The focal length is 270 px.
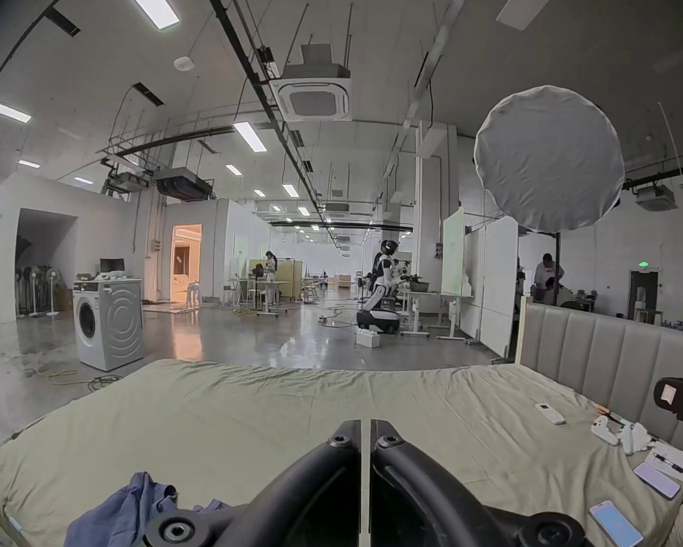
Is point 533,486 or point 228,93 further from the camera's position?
point 228,93

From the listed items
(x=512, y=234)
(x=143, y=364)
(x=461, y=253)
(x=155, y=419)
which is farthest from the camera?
(x=461, y=253)

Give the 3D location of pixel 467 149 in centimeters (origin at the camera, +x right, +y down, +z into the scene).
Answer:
(336.9, -352.4, 639.5)

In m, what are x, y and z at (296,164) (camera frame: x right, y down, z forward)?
(-1.156, -2.748, 6.401)

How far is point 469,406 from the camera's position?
2.579ft

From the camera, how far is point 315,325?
15.665 feet

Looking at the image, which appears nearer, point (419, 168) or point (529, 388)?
point (529, 388)

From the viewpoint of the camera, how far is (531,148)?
1.037 m

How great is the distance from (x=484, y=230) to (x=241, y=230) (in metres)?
6.492

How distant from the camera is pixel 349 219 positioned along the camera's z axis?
804.7 centimetres

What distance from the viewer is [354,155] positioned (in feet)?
25.543

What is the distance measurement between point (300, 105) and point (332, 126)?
3920 mm

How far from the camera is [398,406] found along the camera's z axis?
824 mm

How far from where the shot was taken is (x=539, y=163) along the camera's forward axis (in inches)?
41.50

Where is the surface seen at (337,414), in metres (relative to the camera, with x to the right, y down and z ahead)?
(-0.018, 0.443, 0.769)

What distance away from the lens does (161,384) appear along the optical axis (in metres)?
0.862

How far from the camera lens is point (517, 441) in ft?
1.762

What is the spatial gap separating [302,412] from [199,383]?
1.584 ft

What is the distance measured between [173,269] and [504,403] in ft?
26.923

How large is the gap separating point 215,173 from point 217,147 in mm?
809

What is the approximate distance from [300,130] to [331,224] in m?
2.935

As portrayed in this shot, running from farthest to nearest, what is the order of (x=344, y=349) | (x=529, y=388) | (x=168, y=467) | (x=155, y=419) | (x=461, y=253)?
(x=461, y=253), (x=344, y=349), (x=529, y=388), (x=155, y=419), (x=168, y=467)
